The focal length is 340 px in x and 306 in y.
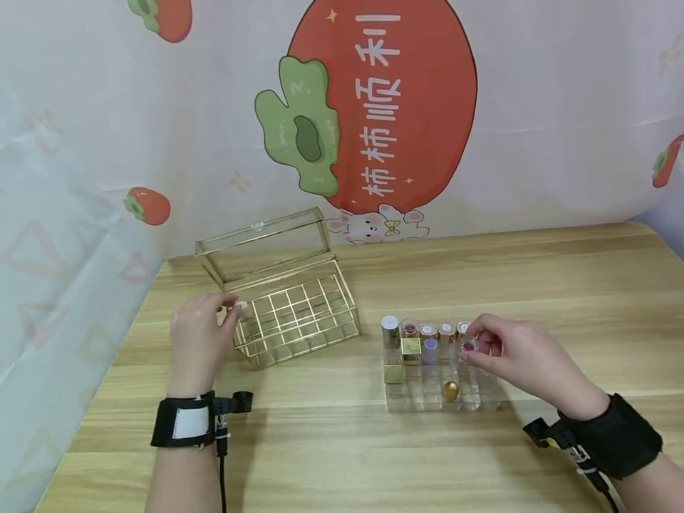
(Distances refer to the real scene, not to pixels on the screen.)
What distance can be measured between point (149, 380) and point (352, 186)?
1.630 ft

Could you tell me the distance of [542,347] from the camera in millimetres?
344

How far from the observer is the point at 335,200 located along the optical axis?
597 mm

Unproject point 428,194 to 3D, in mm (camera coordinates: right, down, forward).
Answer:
(151, -120, 582)

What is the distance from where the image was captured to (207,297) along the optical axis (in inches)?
17.63

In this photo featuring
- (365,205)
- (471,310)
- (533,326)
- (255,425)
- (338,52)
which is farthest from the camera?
(365,205)

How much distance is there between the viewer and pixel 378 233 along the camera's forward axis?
67.9 centimetres

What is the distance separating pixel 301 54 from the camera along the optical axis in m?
0.411

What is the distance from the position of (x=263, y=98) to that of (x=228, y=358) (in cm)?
45.4

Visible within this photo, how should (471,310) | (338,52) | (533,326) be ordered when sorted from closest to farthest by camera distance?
(533,326) → (338,52) → (471,310)

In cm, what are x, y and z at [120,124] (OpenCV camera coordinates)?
(-35.6, -23.6, 54.3)

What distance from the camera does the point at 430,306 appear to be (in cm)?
56.5

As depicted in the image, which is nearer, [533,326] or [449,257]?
[533,326]

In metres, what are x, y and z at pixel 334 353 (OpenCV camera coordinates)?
(-0.012, 0.174, 0.542)

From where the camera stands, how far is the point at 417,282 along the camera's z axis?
62.1 cm

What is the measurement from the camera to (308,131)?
1.609 ft

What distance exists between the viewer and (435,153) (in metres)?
0.506

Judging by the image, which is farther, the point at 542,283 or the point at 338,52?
the point at 542,283

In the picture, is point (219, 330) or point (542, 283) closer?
point (219, 330)

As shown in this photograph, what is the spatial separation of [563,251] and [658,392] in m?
0.278

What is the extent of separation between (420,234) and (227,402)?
476 millimetres

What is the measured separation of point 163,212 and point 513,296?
2.037ft

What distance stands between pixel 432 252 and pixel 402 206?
0.130 m
